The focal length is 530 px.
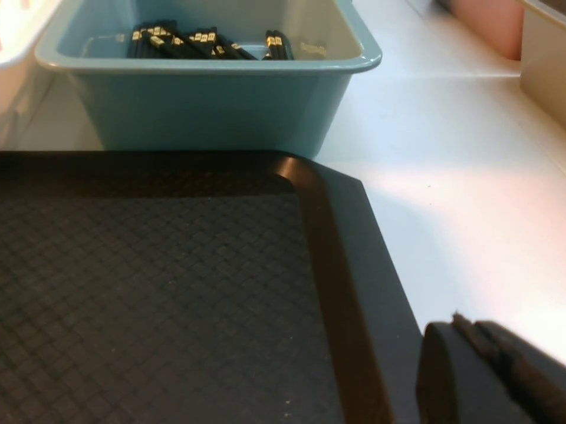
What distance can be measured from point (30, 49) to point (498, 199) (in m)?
0.341

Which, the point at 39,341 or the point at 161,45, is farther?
the point at 161,45

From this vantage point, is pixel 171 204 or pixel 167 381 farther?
pixel 171 204

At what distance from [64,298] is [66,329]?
2.3 centimetres

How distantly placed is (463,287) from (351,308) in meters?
0.087

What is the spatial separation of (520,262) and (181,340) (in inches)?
8.42

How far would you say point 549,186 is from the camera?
0.407 metres

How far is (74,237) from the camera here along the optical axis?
0.332m

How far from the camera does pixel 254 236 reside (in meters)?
0.342

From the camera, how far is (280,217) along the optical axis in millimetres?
358

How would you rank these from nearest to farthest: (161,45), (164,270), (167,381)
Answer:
(167,381) < (164,270) < (161,45)

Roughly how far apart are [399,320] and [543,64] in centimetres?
33.6

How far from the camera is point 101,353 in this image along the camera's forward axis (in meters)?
0.264

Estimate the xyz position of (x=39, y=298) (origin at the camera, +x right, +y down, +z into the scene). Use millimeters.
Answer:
(-134, 48, 291)

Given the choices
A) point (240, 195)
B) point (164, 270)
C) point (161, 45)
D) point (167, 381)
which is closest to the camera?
point (167, 381)

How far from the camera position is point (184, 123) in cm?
37.9

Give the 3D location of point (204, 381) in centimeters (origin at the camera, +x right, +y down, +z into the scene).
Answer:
(-3.8, 8.2, 25.5)

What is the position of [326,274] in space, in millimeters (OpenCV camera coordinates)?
(25, 35, 304)

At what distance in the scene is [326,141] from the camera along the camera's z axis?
0.445 metres

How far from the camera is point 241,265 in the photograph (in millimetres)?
319

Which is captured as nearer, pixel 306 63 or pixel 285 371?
pixel 285 371

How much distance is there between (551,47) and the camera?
0.465 meters

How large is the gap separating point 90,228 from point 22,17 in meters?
0.224
